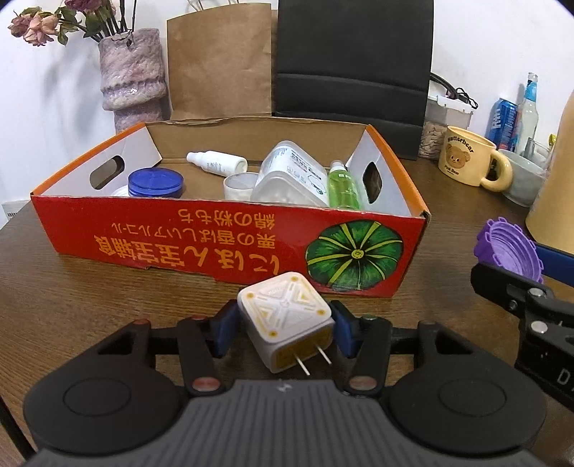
Is the separation between the spot at (186, 370) and the camera under 0.03 m?
[A] No [B] Yes
Answer:
[A] No
Please report the distance between the lens and the spot at (175, 253).
[A] 0.082 m [B] 0.120 m [C] 0.254 m [D] 0.175 m
Answer:
[D] 0.175 m
Tell me by how much the spot at (406, 68) is farther from the camera than the spot at (142, 272).
[A] 0.069 m [B] 0.098 m [C] 0.139 m
Answer:
[C] 0.139 m
How much distance separates the camera from the spot at (94, 117)?
[A] 0.071 m [B] 0.136 m [C] 0.258 m [D] 0.490 m
Answer:
[D] 0.490 m
What distance is the spot at (326, 50) from the camera at?
[A] 0.509 m [B] 0.783 m [C] 0.216 m [D] 0.331 m
Answer:
[D] 0.331 m
Is the spot at (220, 177) less than 0.45 m from the camera?
[A] Yes [B] No
Answer:
[A] Yes
